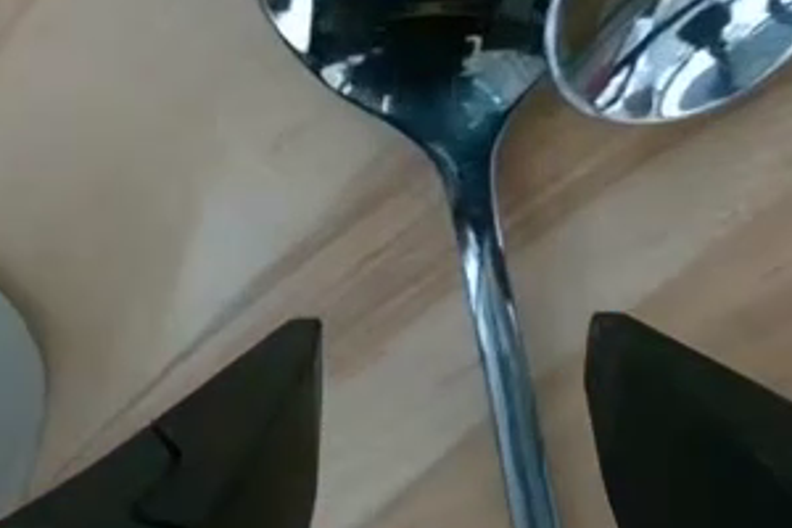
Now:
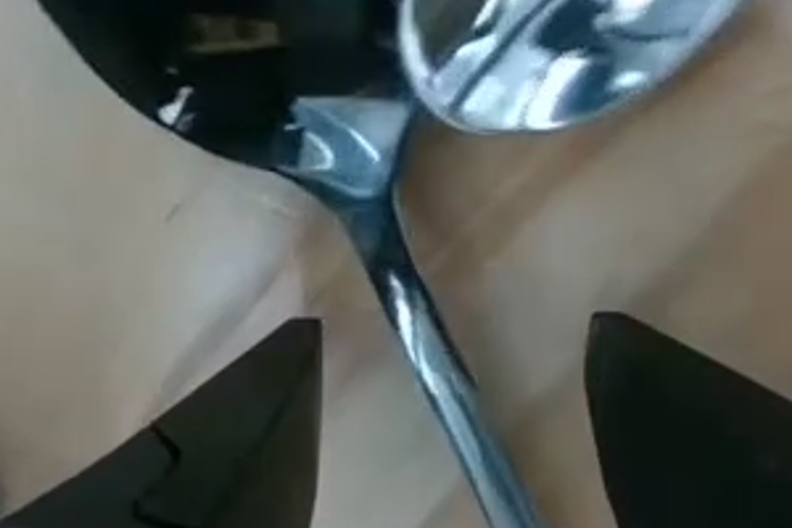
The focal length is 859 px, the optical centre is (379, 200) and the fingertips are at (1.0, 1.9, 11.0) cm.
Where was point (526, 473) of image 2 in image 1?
[543, 425]
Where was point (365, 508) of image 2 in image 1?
[383, 442]
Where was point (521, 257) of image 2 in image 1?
[574, 234]
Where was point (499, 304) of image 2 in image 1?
[549, 271]
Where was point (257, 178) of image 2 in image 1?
[363, 126]
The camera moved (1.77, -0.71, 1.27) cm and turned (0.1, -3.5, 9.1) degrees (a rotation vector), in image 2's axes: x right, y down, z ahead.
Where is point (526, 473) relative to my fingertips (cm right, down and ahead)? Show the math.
In image 1: (543, 425)
Lens distortion: small
Without the rotation = (543, 425) rotated by (-0.1, 3.5, -9.1) degrees = (632, 397)
Shift in x = 632 - 526 = 106 px
Pixels from centre = 632 - 379 = 253 px
Depth = (focal length * move right - pixels from centre * move ahead) / shift = (859 * 1.77 - 253 * 1.27) / 106 = (1520.43 - 321.31) / 106 = 1199.12 / 106 = 11.3 cm
Right of the camera = (x - centre x) * depth / focal length = (526 - 379) * 11.3 / 859 = 1.9 cm
Down from the camera = (y - centre y) * depth / focal length = (473 - 200) * 11.3 / 859 = 3.6 cm
From the fingertips = (right, down, depth) - fingertips = (1.9, 3.6, 11.3) - (1.0, 1.9, 11.0) = (0.9, 1.7, 0.3) cm
Between the fingers? maybe
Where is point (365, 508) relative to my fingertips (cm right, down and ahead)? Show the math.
In image 1: (383, 442)
Lens distortion: small
Without the rotation = (383, 442) rotated by (-0.1, 3.5, -9.1) degrees = (474, 437)
Shift in x = 474 - 365 = 109 px
Pixels from centre = 474 - 379 = 95 px
Depth = (focal length * move right - pixels from centre * move ahead) / shift = (859 * 1.77 - 95 * 1.27) / 109 = (1520.43 - 120.65) / 109 = 1399.78 / 109 = 12.8 cm
Right of the camera = (x - centre x) * depth / focal length = (365 - 379) * 12.8 / 859 = -0.2 cm
Down from the camera = (y - centre y) * depth / focal length = (508 - 200) * 12.8 / 859 = 4.6 cm
From the fingertips = (right, down, depth) - fingertips = (-0.2, 4.6, 12.8) - (1.0, 1.9, 11.0) = (-1.2, 2.7, 1.8) cm
Between the fingers? no
